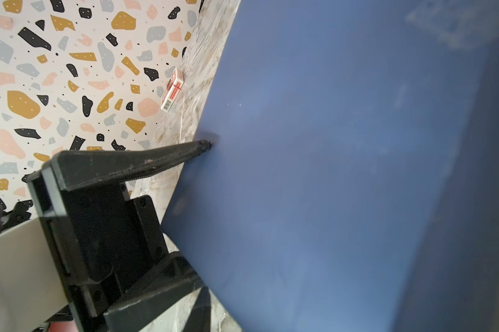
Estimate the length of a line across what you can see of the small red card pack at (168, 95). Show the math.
Actual size ≈ 9.7 cm
Edges: (162, 109), (181, 72)
Size in the image = √((181 − 162)² + (109 − 72)²) = 42 px
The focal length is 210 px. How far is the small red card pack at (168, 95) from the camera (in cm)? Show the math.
Depth = focal length × actual size ÷ size in the image = 210 × 9.7 ÷ 42 = 48.5 cm
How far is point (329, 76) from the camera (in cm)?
5.7
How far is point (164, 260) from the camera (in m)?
0.154
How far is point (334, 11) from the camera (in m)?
0.061
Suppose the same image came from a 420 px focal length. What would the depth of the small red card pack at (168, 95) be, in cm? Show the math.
Depth = focal length × actual size ÷ size in the image = 420 × 9.7 ÷ 42 = 97.0 cm
